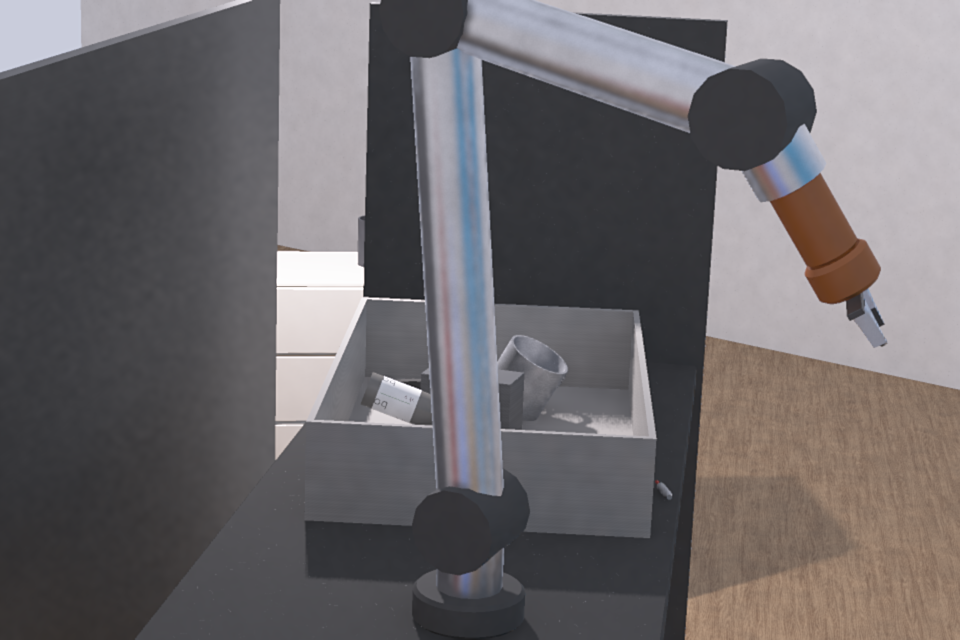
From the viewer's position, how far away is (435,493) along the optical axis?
1.885m

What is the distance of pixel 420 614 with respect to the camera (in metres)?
1.921

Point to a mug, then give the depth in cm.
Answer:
(535, 370), 255.3 cm

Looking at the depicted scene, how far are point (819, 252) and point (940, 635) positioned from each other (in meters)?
2.322

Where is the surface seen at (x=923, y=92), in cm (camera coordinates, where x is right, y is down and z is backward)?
(126.1, -64.7, -542.4)

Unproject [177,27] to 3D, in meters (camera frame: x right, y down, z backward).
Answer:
(-0.378, -0.366, -2.386)

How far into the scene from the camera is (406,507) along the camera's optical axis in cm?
220.2

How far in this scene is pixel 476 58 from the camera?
1.816m

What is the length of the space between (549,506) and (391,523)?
184 millimetres

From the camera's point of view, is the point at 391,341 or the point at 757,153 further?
the point at 391,341

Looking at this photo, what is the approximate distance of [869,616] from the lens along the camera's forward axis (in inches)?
152.62

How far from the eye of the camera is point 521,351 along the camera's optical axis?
263.2 centimetres

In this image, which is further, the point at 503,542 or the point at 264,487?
the point at 264,487

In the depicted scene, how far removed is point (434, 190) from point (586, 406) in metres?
0.906

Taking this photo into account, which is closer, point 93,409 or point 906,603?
point 93,409

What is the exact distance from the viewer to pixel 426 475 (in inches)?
86.25

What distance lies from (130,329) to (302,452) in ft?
0.974

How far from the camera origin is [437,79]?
1.803 m
